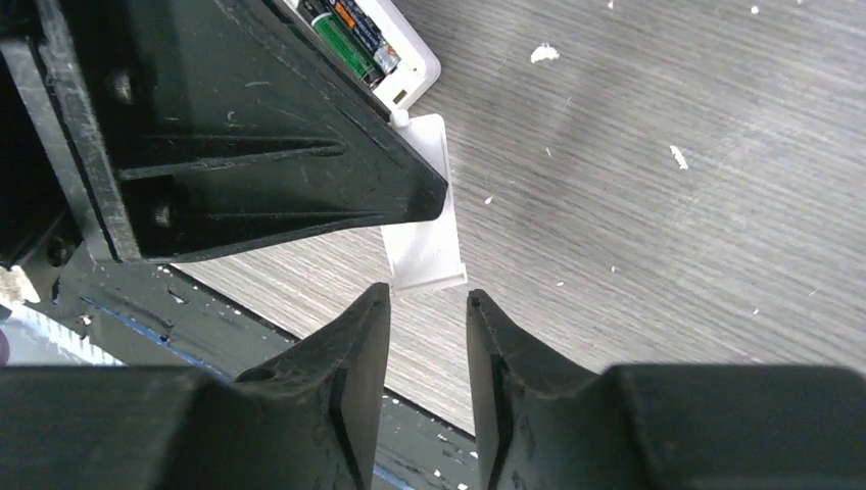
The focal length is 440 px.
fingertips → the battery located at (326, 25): 11.4 cm
